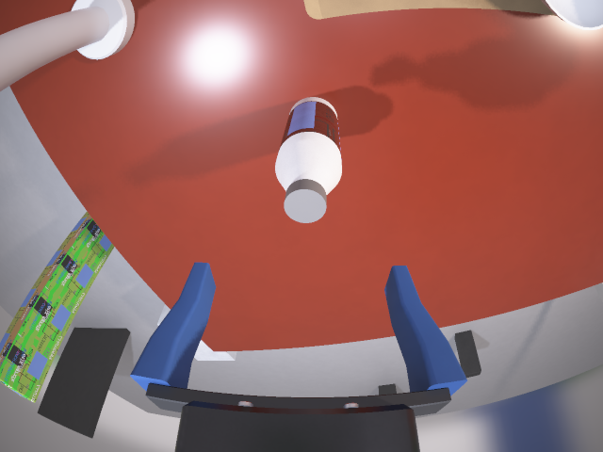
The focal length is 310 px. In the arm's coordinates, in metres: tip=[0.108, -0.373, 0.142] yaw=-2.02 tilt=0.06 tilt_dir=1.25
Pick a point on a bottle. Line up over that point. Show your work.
Bottle: at (309, 158)
Going straight down, the gripper lands at: (310, 160)
Gap right in the image ≈ -0.001 m
Gap up in the image ≈ 0.000 m
Image right, in the arm's axes = (cos(yaw), sin(yaw)) = (cos(-2.02), sin(-2.02)) = (-0.434, -0.901)
Image up, in the arm's axes = (-sin(yaw), cos(yaw)) = (0.901, -0.434)
Move = gap right * image right + gap up * image up = -0.001 * (-0.434, -0.901) + 0.000 * (0.901, -0.434) = (0.000, 0.001) m
Goal = tip + move = (0.108, -0.373) + (0.000, 0.001) = (0.108, -0.372) m
Distance to move = sqrt(0.000^2 + 0.001^2) = 0.001 m
Already lined up (within 0.02 m)? 0.001 < 0.02, so yes
